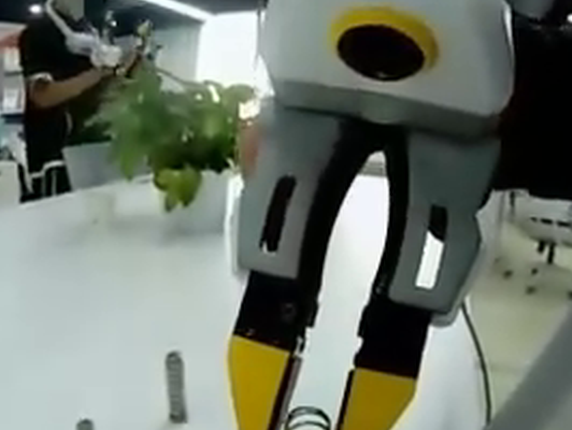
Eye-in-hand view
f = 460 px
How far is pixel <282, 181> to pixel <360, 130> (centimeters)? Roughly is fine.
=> Around 3 cm.
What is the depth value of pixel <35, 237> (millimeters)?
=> Pixel <35, 237> sits about 851 mm away.
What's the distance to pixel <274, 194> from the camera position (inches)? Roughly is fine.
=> That's 6 in.
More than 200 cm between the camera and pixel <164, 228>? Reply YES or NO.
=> NO
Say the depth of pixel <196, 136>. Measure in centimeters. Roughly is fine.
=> Pixel <196, 136> sits about 79 cm away.
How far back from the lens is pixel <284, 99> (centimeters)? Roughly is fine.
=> 15 cm, roughly.
